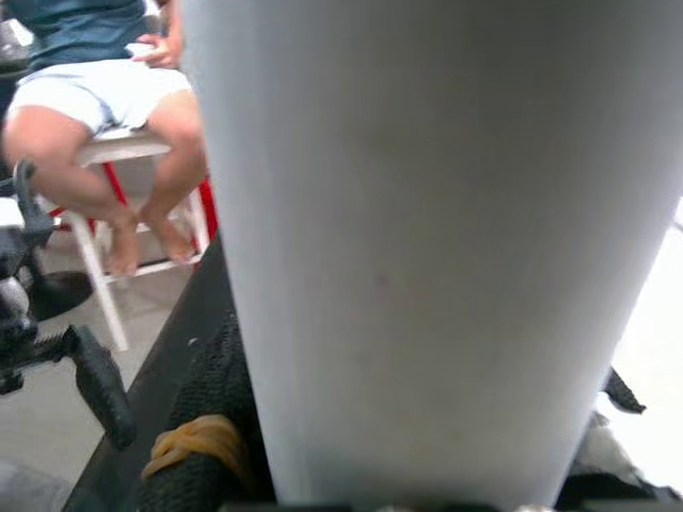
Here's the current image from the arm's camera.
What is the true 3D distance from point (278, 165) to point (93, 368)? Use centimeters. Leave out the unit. 23.4
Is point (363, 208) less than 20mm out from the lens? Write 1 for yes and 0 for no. 0
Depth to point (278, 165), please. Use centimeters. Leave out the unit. 4.5
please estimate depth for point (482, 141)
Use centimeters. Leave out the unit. 3.9
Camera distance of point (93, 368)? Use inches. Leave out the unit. 9.0
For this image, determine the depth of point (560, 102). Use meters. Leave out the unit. 0.038
